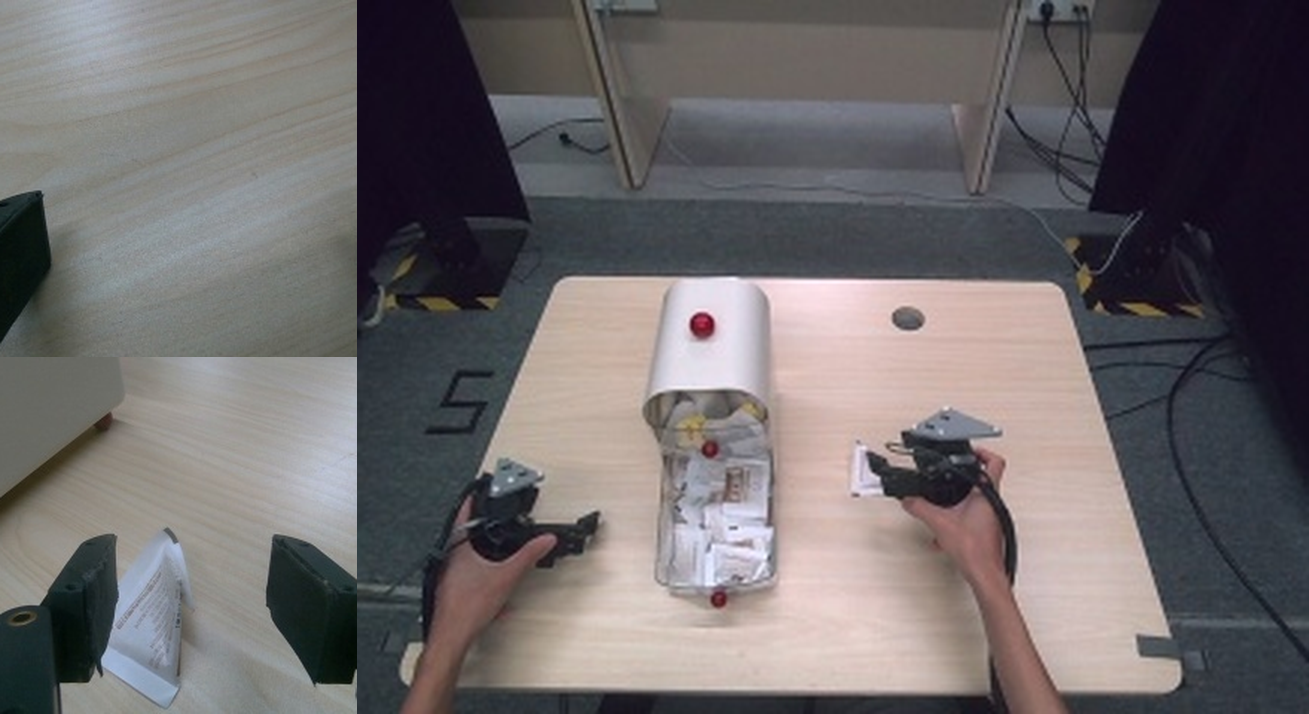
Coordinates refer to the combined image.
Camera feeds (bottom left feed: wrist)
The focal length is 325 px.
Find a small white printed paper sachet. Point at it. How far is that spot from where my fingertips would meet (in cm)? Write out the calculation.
Where the fingertips would meet: at (188, 554), depth ~ 11.2 cm
Small white printed paper sachet: at (149, 616), depth ~ 14.0 cm
Ahead = object depth - fingertip depth = 14.0 - 11.2 = 2.8 cm
Right of the fingertips ~ -1.5 cm
Down from the fingertips ~ 2.9 cm
Straight-line distance = sqrt(ahead**2 + right**2 + down**2) = sqrt(2.8**2 + (-1.5)**2 + 2.9**2) = 4.3 cm
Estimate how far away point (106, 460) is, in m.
0.231
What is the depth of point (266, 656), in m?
0.137
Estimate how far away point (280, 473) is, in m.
0.208
